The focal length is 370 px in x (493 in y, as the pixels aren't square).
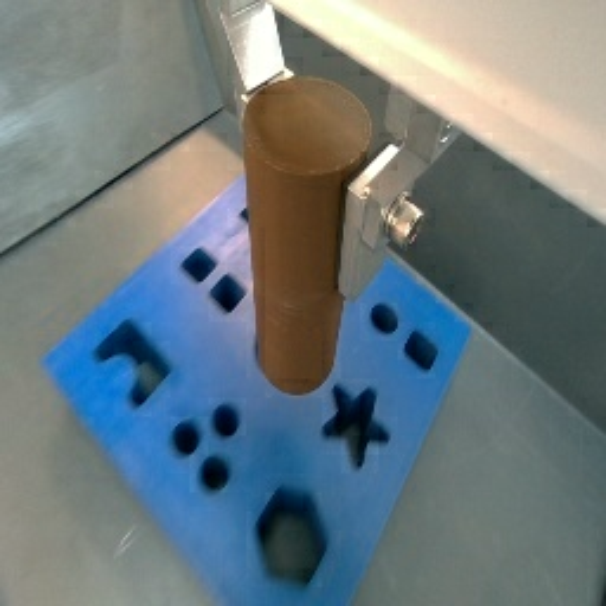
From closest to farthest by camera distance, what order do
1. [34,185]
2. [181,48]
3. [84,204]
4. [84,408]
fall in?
[84,408], [34,185], [84,204], [181,48]

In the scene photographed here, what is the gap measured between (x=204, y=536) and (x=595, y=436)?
1.081ft

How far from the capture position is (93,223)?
0.377m

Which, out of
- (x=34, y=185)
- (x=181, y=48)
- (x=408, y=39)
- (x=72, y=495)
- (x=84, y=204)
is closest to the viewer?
(x=408, y=39)

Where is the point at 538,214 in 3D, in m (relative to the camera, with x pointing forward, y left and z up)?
(0.299, -0.198, 0.054)

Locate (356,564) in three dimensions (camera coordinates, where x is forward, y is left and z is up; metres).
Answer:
(0.213, -0.035, -0.114)

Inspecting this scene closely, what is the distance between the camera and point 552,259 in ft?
0.992

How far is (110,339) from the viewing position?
0.268 meters

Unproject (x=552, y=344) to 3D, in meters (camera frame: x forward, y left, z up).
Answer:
(0.323, -0.226, -0.028)

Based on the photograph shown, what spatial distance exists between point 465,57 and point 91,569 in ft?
0.968

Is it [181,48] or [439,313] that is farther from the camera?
[181,48]

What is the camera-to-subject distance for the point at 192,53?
45.6 centimetres

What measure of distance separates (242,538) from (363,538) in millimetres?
72

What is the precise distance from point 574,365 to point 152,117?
18.49 inches

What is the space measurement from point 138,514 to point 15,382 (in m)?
0.137

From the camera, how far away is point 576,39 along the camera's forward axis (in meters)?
0.061

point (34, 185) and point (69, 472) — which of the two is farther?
point (34, 185)

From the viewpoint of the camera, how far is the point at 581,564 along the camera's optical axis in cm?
27.1

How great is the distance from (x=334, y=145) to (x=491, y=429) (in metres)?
0.280

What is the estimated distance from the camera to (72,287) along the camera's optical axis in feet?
1.118

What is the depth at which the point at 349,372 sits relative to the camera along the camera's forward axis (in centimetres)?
26.9

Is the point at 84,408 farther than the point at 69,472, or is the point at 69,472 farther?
the point at 69,472

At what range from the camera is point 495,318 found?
347mm
